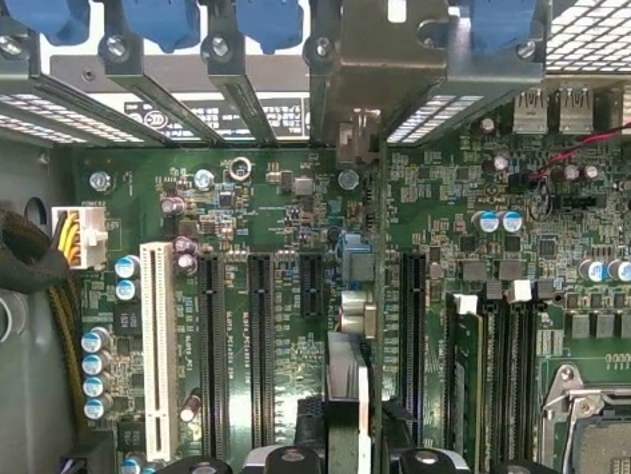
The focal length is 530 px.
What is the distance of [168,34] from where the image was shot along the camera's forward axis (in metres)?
0.10

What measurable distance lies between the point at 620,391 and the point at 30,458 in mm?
236

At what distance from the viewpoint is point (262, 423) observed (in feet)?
0.71

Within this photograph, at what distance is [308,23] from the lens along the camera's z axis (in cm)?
10.3

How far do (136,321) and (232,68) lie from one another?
138 millimetres

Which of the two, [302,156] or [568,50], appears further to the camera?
[302,156]

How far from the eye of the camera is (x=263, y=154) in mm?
214

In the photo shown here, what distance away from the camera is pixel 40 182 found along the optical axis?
0.20m

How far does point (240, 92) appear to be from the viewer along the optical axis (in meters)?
0.12

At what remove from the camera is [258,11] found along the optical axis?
93 millimetres

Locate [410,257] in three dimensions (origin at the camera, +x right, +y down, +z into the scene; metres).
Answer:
(0.039, 0.008, 0.214)

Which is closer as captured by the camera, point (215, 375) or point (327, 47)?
point (327, 47)

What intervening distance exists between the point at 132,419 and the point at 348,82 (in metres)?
0.17

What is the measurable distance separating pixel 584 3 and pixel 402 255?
11.6 cm

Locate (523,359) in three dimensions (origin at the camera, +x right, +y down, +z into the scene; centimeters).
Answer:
(8.7, 5.2, 21.7)

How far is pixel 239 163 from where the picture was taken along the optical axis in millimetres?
214

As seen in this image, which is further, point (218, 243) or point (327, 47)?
point (218, 243)

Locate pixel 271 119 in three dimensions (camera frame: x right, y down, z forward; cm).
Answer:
(-1.4, -3.8, 17.1)

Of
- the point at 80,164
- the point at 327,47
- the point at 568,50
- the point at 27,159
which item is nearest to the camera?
the point at 327,47

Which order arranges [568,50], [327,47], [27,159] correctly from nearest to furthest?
[327,47], [568,50], [27,159]

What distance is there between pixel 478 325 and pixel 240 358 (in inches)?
3.78

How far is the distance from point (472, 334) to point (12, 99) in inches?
6.53

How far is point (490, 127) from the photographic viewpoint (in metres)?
0.21
